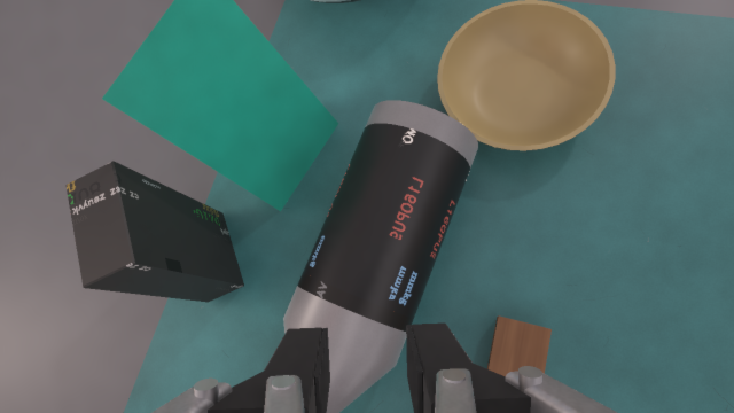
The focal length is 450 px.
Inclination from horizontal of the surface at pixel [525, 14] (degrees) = 63°
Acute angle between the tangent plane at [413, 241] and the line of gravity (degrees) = 46°
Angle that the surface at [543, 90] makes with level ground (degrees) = 0°
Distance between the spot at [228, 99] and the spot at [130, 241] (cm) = 9 cm
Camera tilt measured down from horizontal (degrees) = 70°
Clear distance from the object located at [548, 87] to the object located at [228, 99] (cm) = 8 cm
